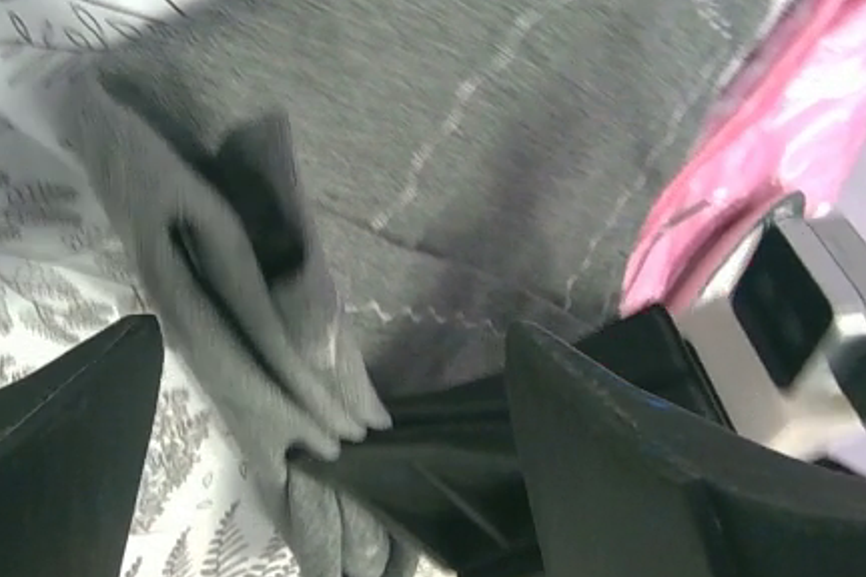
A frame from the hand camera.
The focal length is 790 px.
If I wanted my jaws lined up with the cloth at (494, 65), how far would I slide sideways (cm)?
4.4 cm to the right.
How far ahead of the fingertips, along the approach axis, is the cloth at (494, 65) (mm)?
95 mm.
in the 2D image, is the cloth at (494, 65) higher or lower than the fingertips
Higher.
